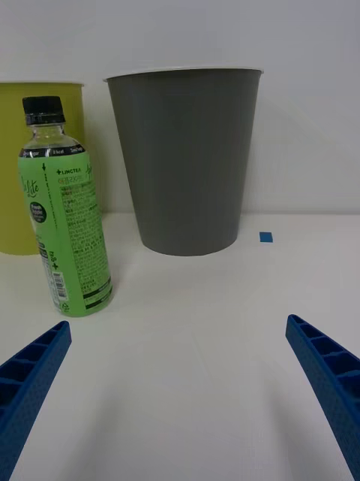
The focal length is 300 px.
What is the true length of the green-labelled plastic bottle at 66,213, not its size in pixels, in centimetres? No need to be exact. 21
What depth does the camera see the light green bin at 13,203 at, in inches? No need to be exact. 16
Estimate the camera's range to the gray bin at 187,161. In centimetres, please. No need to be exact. 35
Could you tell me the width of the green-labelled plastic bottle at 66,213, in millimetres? 60
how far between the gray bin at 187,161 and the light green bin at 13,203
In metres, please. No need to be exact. 0.25
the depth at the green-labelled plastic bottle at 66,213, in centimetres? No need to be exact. 26
